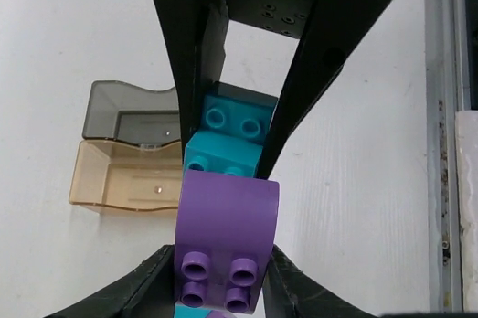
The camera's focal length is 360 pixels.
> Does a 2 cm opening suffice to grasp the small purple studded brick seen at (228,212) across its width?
no
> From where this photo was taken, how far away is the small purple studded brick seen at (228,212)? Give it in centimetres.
approximately 11.3 cm
